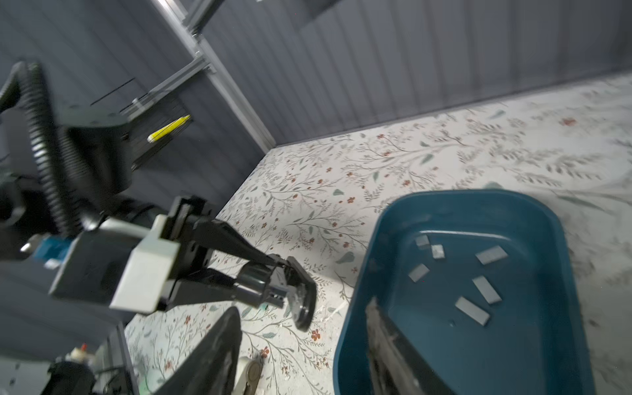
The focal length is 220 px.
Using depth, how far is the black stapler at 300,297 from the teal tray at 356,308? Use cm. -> 9.3 centimetres
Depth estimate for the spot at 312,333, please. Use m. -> 0.318 metres
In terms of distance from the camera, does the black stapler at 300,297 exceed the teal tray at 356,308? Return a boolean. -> false
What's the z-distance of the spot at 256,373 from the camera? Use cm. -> 31.1 centimetres
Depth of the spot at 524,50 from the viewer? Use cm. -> 39.6 centimetres
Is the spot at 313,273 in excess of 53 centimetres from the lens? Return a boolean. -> false
